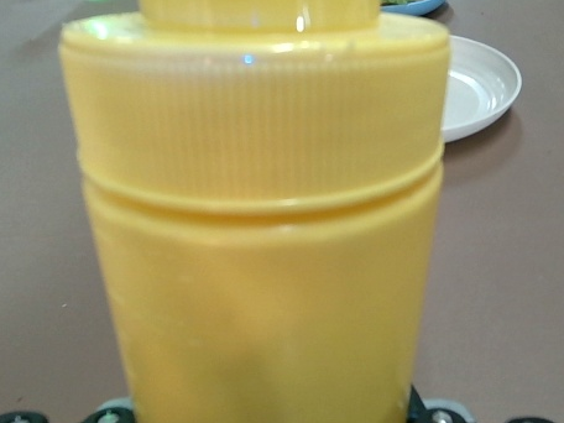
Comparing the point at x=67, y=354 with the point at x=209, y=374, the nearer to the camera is the point at x=209, y=374.
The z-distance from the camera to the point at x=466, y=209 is 29.0 cm.
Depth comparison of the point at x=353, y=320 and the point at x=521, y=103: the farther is the point at x=521, y=103.
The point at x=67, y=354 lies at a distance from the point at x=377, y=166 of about 23.0 cm.
